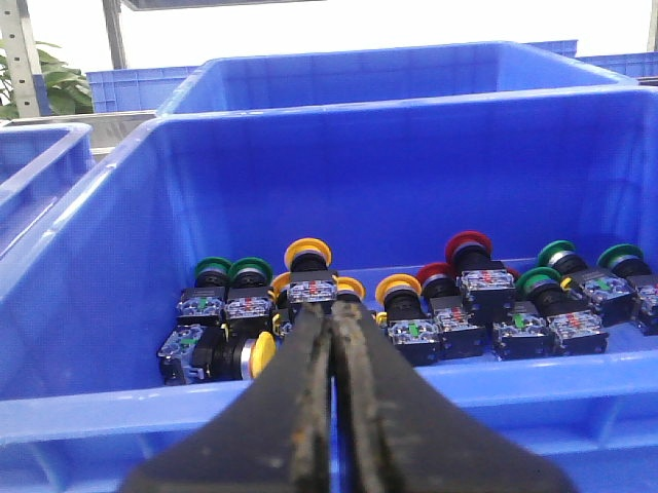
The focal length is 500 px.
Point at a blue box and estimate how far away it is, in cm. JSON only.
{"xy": [257, 82], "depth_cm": 71.4}
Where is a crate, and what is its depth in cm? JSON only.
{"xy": [131, 89], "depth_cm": 139.7}
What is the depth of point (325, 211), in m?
0.452
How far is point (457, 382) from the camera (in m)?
0.151
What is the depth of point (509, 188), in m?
0.451
